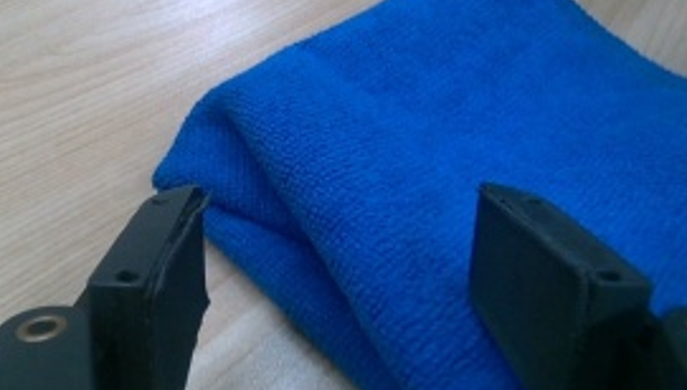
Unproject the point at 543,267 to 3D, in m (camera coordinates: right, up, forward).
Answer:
(0.028, -0.010, 0.081)

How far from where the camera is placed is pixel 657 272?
11.9 centimetres

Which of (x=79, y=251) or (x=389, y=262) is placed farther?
(x=79, y=251)

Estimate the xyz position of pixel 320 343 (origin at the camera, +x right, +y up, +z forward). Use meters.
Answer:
(-0.006, -0.036, 0.132)

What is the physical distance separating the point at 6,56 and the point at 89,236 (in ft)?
0.29

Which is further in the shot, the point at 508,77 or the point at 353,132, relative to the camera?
the point at 508,77

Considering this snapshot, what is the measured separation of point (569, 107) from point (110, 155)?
0.459ft

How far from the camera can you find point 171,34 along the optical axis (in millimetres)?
199

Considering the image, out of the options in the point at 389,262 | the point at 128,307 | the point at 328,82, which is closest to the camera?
the point at 128,307

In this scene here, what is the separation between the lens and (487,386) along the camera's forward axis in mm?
92

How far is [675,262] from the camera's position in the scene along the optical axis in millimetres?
121

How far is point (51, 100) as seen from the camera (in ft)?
0.57

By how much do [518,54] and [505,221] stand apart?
0.345 ft

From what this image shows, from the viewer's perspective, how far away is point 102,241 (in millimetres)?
147

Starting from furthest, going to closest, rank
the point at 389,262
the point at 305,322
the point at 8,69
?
1. the point at 8,69
2. the point at 305,322
3. the point at 389,262

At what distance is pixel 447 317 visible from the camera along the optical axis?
3.85 inches

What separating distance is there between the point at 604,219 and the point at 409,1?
3.62 inches

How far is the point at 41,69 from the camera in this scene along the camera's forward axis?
183 millimetres

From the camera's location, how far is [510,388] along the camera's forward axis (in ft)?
0.30

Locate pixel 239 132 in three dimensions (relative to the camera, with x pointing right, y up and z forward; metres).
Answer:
(-0.027, 0.016, 0.142)

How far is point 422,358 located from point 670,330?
0.04 metres

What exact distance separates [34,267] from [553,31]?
17.3cm
